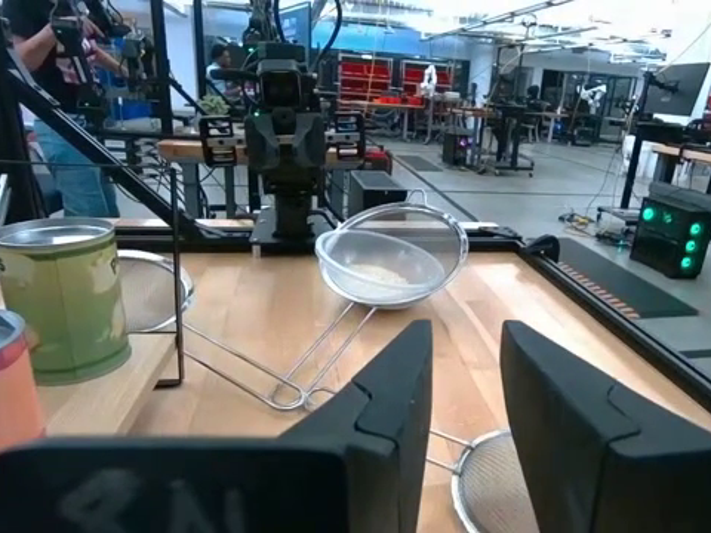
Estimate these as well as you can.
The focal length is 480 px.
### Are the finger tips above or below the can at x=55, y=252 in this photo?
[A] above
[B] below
[B] below

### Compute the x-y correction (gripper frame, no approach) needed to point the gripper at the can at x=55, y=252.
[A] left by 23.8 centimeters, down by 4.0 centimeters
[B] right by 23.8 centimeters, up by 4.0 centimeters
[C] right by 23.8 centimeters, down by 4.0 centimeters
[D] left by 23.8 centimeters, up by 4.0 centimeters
[A] left by 23.8 centimeters, down by 4.0 centimeters

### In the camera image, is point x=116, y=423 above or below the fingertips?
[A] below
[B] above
[A] below

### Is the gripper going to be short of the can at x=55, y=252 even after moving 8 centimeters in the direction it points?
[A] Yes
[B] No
[A] Yes

